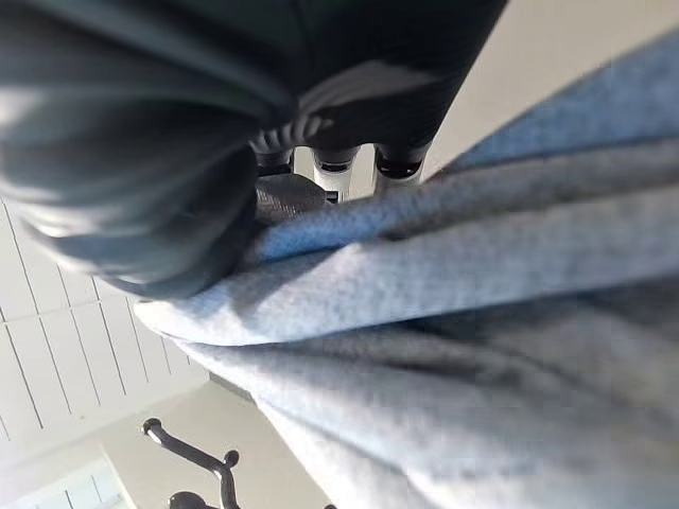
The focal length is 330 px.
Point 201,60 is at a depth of 0.05 m.
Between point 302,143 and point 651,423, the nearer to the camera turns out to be point 651,423.
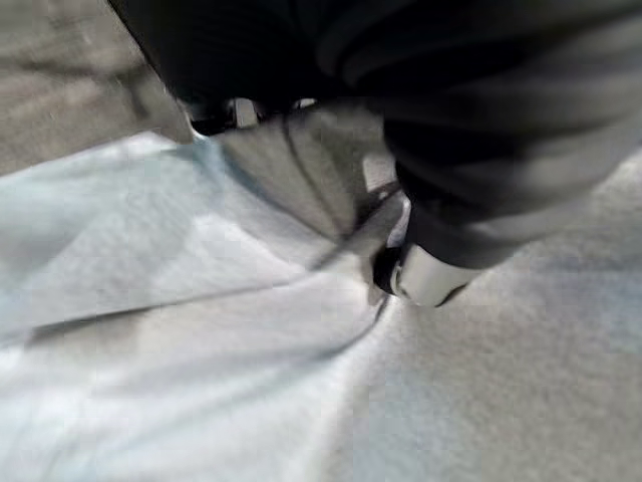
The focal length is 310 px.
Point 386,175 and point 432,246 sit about 0.04 m from each other.
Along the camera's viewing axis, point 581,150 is 0.05 m out.
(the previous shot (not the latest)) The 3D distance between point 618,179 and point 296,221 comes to 0.06 m.
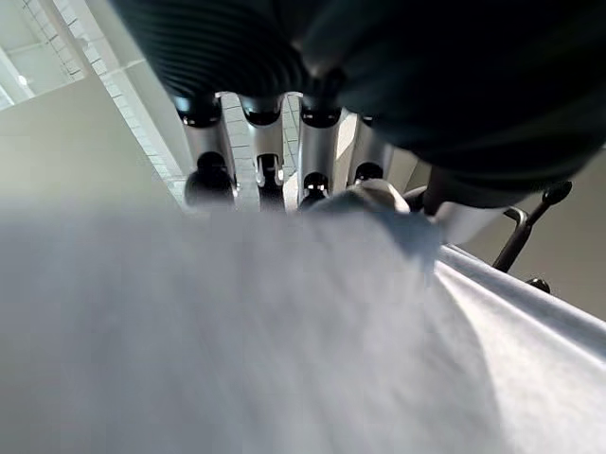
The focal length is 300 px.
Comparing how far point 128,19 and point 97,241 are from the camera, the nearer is point 128,19.
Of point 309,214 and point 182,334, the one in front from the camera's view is point 182,334.
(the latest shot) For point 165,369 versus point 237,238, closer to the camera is point 165,369.
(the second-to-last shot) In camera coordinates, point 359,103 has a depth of 0.10 m.
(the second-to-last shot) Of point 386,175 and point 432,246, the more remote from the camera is point 386,175.
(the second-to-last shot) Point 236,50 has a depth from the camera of 0.07 m.
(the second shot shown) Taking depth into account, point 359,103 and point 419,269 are 0.06 m apart.
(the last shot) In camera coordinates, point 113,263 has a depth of 0.09 m.
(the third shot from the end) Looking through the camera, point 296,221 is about 0.07 m away.
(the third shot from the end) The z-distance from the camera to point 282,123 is 0.07 m.
